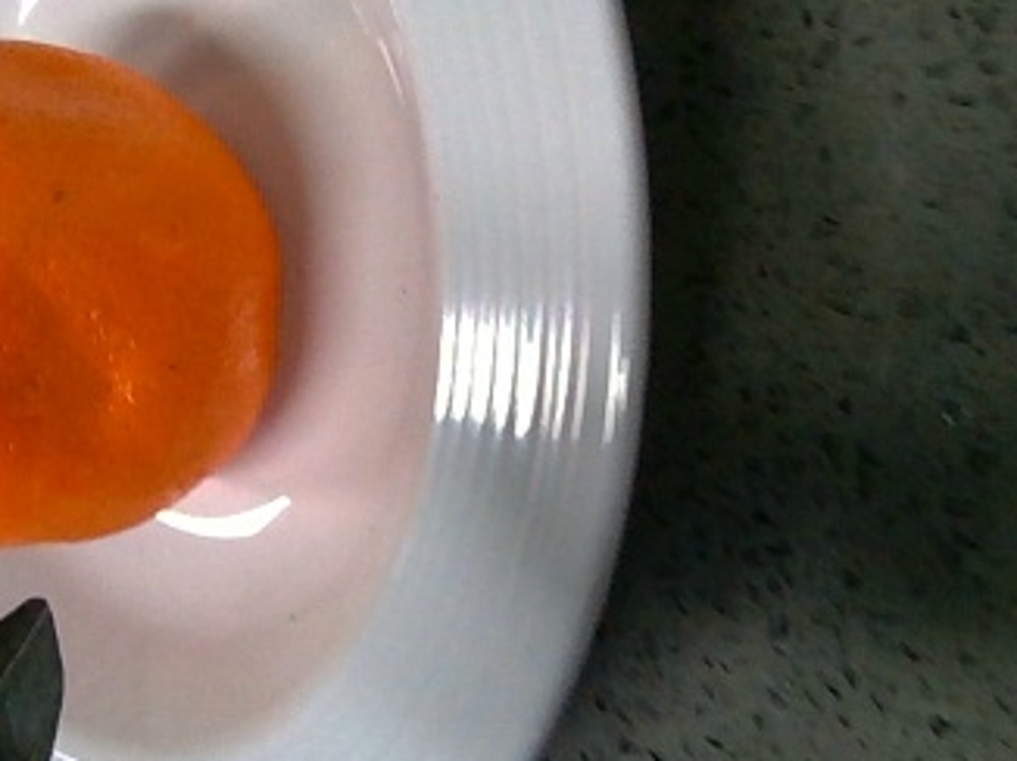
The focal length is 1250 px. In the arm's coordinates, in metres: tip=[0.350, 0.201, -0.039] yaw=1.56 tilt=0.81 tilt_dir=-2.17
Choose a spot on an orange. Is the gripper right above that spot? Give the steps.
Orange: pixel (26, 260)
Where the gripper would land: (834, 514)
Gap right in the image: about -0.080 m
Gap up in the image: about 0.027 m
Image right, in the arm's axes = (cos(yaw), sin(yaw)) = (cos(1.56), sin(1.56)) = (0.011, 1.000)
Image up, in the arm's axes = (-sin(yaw), cos(yaw)) = (-1.000, 0.011)
Move = gap right * image right + gap up * image up = -0.080 * (0.011, 1.000) + 0.027 * (-1.000, 0.011) = (-0.028, -0.080) m
Goal = tip + move = (0.350, 0.201) + (-0.028, -0.080) = (0.322, 0.121) m
Length of the move = sqrt((-0.028)^2 + (-0.080)^2) = 0.085 m
Lined up (within 0.02 m)? 0.085 >= 0.02, so no
